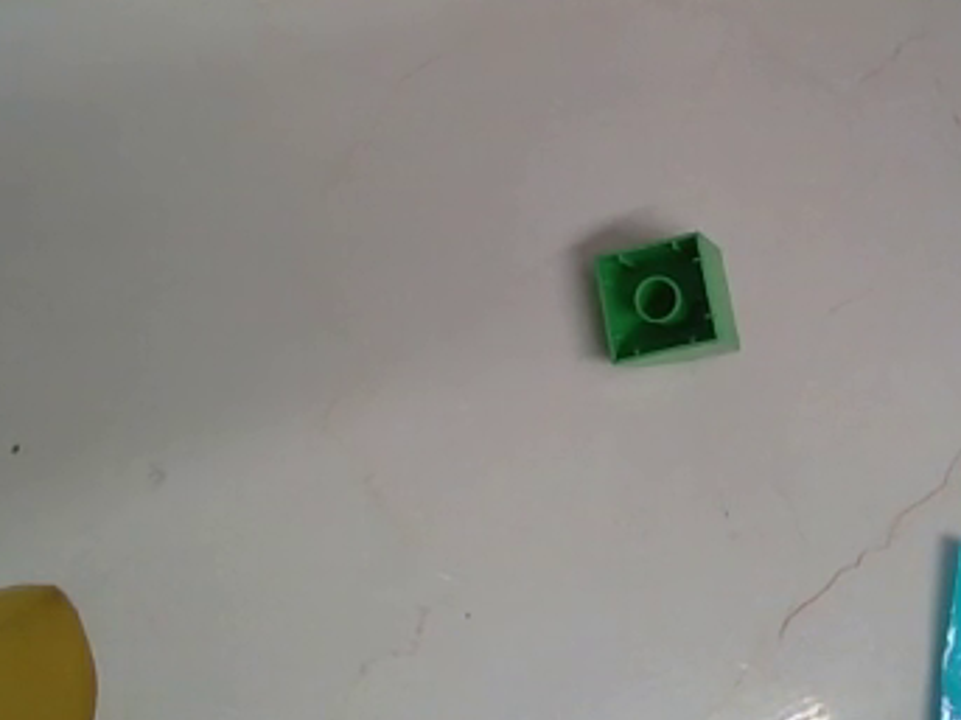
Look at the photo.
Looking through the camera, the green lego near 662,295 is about 31.3 cm away.
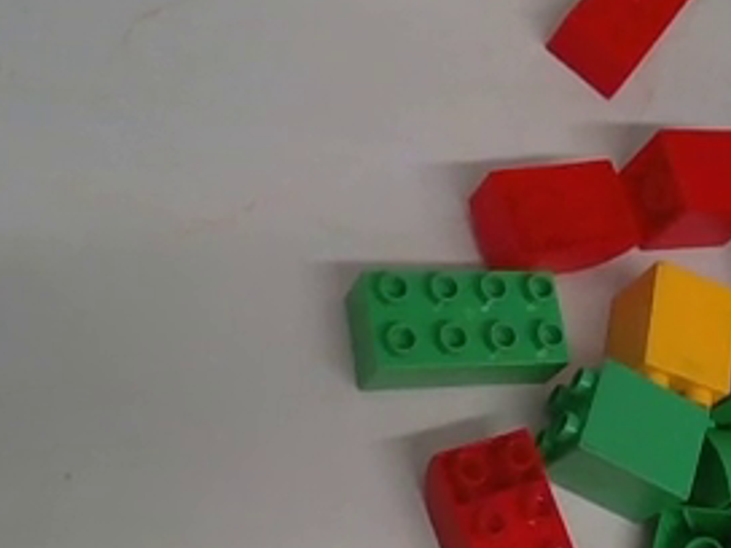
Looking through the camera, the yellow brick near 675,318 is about 33.4 cm away.
